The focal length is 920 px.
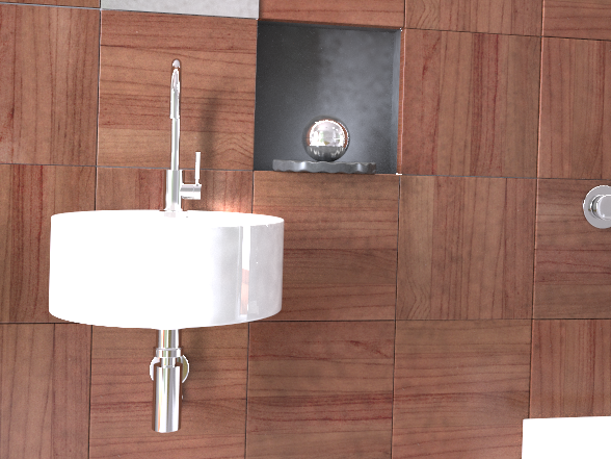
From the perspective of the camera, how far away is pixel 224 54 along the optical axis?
1.93 metres

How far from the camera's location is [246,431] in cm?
200

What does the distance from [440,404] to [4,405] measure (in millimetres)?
902

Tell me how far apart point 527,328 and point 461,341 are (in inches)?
6.1

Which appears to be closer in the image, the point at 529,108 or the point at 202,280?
the point at 202,280

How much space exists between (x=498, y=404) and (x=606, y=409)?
261 mm

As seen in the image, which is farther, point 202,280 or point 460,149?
point 460,149

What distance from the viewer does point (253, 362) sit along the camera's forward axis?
1.99 m

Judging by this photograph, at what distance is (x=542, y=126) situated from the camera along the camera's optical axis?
6.62ft

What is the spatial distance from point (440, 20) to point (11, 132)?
36.1 inches

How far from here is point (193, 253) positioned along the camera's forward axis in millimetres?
1544

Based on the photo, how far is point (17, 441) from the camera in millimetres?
1942

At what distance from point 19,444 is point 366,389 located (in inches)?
28.0

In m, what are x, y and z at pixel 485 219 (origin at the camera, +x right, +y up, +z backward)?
(0.40, 0.02, -2.02)

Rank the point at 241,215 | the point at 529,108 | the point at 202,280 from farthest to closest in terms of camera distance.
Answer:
the point at 529,108
the point at 241,215
the point at 202,280

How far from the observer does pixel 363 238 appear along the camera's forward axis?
6.54ft

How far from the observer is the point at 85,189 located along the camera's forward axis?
1.92 meters

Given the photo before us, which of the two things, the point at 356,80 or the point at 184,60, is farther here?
the point at 356,80

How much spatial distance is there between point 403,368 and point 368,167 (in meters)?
0.46

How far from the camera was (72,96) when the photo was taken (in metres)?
1.90

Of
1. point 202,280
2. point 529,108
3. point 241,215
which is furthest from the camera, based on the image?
point 529,108

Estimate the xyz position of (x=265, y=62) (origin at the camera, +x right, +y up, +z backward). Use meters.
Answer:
(-0.09, 0.37, -2.05)

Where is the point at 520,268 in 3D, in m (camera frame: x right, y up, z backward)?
(0.48, -0.09, -2.04)
